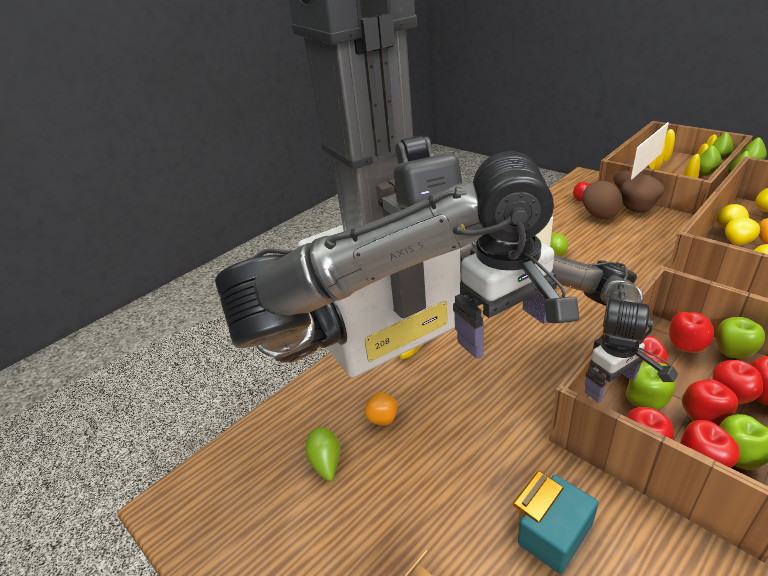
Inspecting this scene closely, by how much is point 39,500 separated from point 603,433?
2349 mm

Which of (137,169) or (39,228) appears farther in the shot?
(137,169)

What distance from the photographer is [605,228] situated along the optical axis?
6.572 ft

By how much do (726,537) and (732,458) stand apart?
0.504 ft

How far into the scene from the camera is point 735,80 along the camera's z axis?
10.546ft

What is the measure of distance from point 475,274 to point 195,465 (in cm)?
104.0

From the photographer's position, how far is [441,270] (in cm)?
108.9

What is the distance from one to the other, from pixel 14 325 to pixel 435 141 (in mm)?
3800

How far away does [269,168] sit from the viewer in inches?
150.99

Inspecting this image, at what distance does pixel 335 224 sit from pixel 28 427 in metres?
2.32

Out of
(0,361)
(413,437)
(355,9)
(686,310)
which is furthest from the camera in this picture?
(0,361)

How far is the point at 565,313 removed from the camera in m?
0.49

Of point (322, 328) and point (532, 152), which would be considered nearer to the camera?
point (322, 328)

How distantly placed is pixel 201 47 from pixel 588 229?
8.400 ft

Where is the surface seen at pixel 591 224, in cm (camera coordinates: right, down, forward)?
(81.8, -25.0, 203.7)

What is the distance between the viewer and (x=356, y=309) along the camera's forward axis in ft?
3.33

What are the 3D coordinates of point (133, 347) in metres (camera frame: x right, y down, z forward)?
(-1.467, 0.349, 3.025)

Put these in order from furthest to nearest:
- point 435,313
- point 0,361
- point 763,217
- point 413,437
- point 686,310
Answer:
point 0,361, point 763,217, point 686,310, point 413,437, point 435,313

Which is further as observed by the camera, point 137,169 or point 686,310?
point 137,169

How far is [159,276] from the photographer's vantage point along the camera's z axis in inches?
137.37

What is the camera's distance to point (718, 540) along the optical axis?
1028 millimetres

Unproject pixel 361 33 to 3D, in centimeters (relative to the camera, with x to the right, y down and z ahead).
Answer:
(-3.4, -38.1, 77.4)

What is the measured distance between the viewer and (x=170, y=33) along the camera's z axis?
300.8cm
